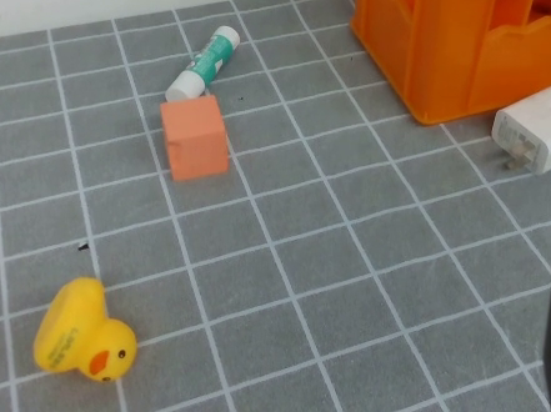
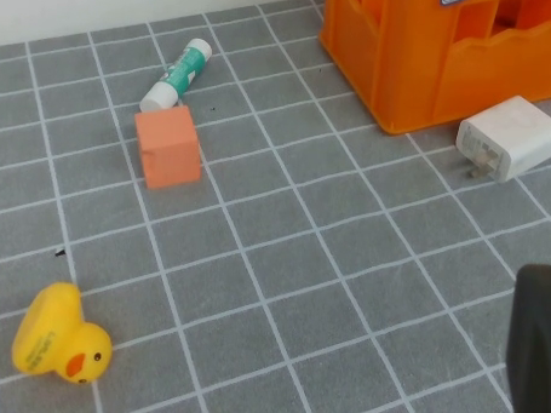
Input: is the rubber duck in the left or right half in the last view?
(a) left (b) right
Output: a
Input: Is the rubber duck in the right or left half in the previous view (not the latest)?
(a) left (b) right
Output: a
